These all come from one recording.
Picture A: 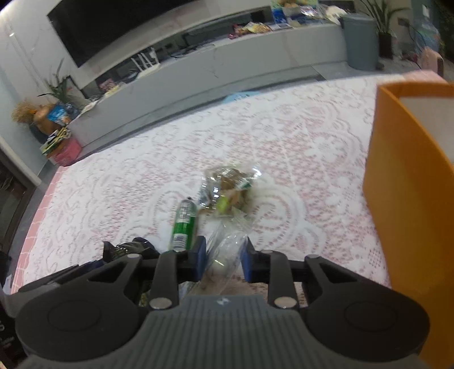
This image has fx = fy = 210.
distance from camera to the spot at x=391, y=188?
119 mm or so.
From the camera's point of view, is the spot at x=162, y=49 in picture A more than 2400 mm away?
Nope
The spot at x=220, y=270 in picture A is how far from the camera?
Close to 136 mm.
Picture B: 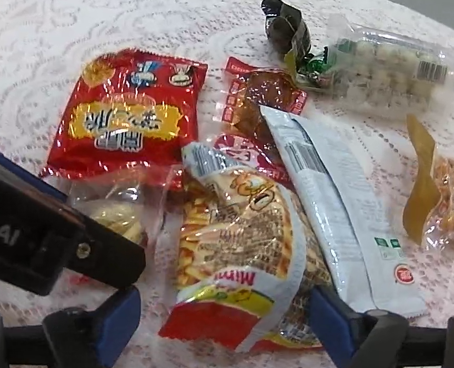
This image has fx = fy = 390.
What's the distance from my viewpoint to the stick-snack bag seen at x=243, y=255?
About 142 mm.
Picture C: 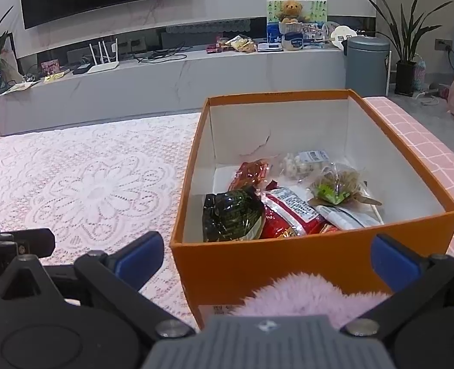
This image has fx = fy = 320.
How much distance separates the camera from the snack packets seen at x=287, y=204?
Around 368 mm.
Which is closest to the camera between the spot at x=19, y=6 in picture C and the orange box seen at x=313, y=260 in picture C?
Looks like the orange box seen at x=313, y=260 in picture C.
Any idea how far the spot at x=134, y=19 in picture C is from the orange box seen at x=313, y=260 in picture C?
Around 2056 mm, point to point.
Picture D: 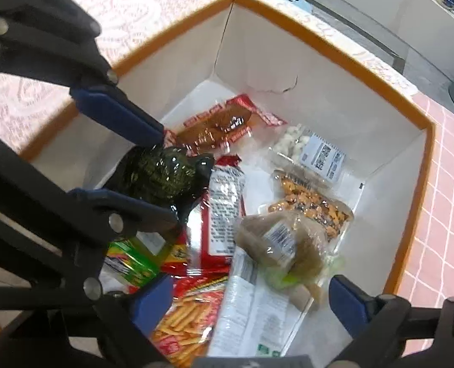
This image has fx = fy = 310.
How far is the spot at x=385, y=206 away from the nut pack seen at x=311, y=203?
The distance is about 67 mm.
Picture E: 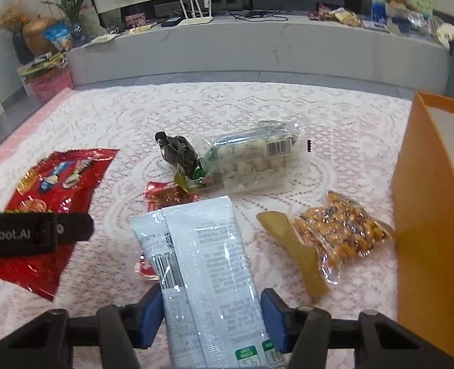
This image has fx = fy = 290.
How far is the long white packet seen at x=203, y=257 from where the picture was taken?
It's about 142 mm away.
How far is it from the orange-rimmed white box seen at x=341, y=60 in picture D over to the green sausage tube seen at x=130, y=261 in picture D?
It's about 231 mm.
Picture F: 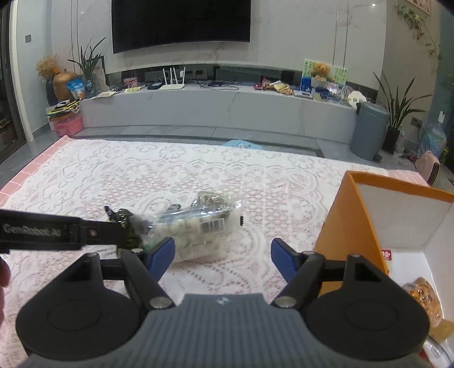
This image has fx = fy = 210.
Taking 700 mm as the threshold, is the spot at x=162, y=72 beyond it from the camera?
Yep
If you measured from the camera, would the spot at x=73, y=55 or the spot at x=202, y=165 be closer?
The spot at x=202, y=165 is closest.
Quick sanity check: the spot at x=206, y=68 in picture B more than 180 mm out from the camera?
Yep
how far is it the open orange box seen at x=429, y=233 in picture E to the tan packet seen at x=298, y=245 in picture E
108 mm
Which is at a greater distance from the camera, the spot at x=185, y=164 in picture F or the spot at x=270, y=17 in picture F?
My answer is the spot at x=270, y=17 in picture F.
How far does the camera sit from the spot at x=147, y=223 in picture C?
About 410 mm from the camera.
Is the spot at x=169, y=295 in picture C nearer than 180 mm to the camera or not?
Nope
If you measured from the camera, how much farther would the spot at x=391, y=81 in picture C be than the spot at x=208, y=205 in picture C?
Around 1492 mm deeper.
